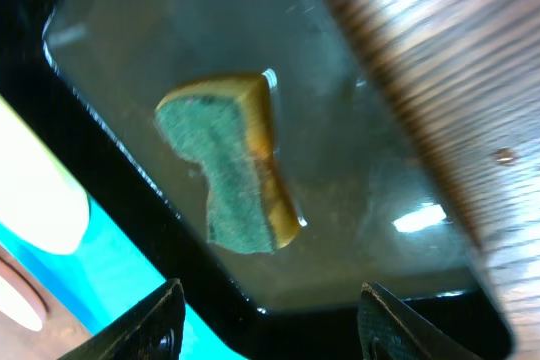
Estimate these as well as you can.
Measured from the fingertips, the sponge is 83 mm away.
